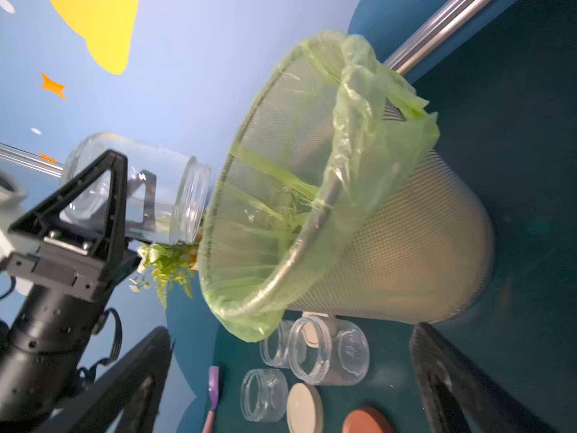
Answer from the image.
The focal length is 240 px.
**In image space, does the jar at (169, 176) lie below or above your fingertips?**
above

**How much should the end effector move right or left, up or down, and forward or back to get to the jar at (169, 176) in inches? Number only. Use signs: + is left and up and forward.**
3.9, 0.5, 5.2

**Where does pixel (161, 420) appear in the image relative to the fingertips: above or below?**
below

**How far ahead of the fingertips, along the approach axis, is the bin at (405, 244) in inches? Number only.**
4.1

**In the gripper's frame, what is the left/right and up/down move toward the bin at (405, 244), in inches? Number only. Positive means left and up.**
-3.9, -1.2

